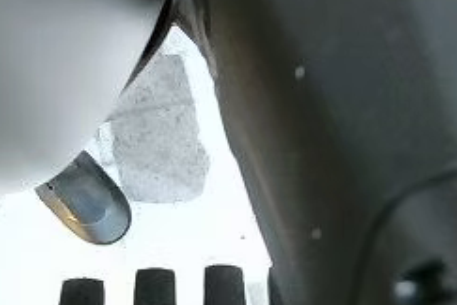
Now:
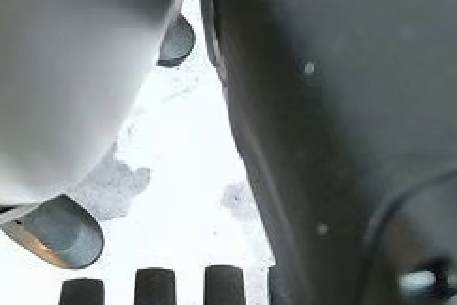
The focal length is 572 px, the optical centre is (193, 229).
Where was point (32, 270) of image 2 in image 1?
[60, 236]
